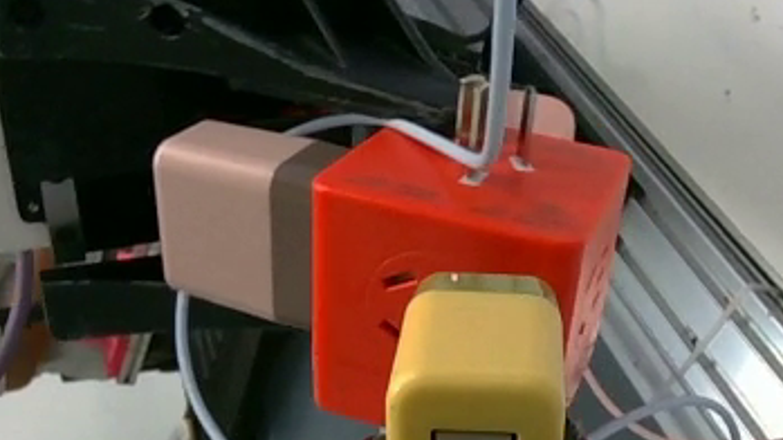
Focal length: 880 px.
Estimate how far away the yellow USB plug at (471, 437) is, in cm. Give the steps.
Real span ≈ 2.6 cm
Opposite edges: (387, 437), (562, 437)
Apparent span = 562 − 387 = 175 px
Depth = focal length × real span / apparent span = 880 × 2.6 / 175 = 13.1 cm
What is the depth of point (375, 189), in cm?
18.5
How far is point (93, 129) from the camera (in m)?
0.247
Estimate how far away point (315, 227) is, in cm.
18.9
